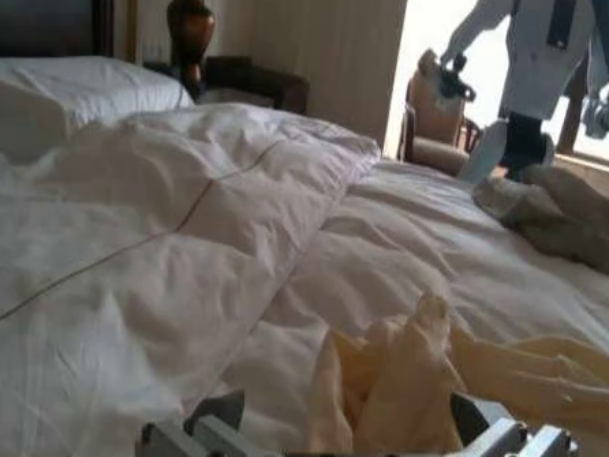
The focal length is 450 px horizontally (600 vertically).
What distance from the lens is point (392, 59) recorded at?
3.28 meters

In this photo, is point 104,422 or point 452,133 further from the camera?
point 452,133

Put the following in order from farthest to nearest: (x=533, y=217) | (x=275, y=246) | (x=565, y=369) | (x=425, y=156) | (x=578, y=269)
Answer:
(x=425, y=156), (x=533, y=217), (x=578, y=269), (x=275, y=246), (x=565, y=369)

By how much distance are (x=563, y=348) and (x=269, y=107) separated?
1881mm

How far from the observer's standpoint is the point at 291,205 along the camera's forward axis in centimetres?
81.6

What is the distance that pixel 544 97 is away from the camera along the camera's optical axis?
167.9cm

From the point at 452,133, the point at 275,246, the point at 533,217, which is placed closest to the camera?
the point at 275,246

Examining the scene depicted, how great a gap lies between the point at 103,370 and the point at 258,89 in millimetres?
2360

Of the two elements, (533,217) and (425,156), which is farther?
(425,156)

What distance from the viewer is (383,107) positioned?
10.926ft

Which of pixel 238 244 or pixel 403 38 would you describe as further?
pixel 403 38

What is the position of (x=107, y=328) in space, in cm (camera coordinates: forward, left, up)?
(42.3, 18.5, -7.1)

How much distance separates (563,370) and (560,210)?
0.78m

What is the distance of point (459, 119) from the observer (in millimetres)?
3477

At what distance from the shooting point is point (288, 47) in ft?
11.10

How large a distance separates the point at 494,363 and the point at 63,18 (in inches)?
66.01

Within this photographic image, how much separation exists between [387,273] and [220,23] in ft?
8.32

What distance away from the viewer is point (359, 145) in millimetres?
1531

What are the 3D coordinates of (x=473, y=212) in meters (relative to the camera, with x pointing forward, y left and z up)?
(1.260, -0.488, 0.036)

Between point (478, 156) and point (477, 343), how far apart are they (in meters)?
1.40

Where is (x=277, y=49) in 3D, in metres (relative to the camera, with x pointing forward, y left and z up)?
(3.398, 0.195, 1.005)

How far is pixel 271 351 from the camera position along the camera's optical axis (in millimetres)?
529

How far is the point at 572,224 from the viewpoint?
42.01 inches
